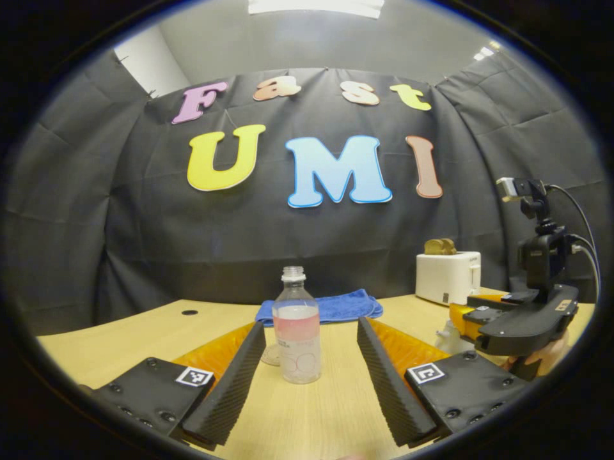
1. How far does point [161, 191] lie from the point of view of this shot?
About 71.9 centimeters
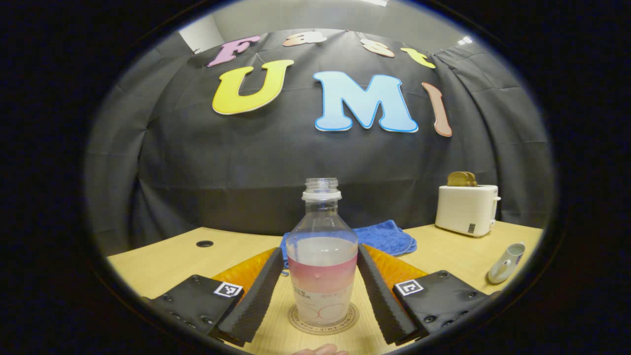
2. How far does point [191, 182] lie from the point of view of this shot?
About 48.3 centimeters
